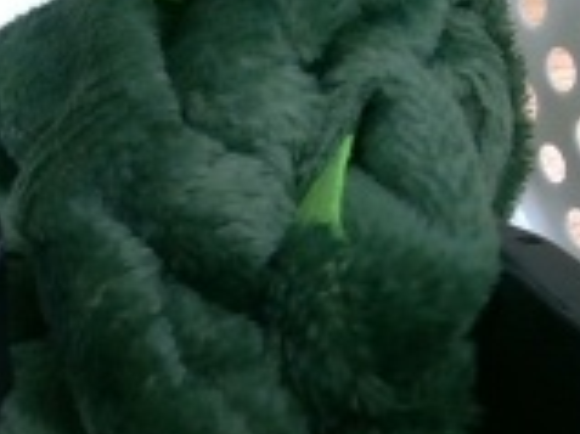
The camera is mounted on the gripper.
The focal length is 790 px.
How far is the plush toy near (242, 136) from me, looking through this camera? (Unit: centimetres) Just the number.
8.8
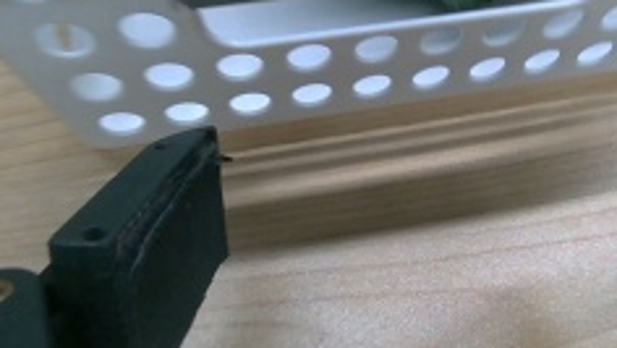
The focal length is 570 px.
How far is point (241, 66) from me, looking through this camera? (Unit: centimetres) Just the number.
11.9
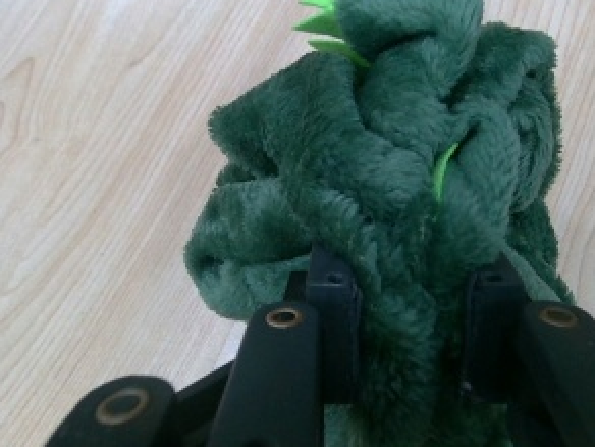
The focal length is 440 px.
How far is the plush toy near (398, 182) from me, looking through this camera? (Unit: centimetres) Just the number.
7.3
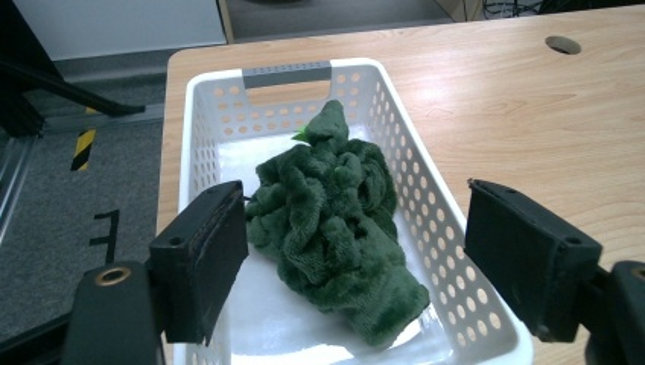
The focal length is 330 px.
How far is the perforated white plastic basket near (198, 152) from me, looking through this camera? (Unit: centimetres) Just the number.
25.4
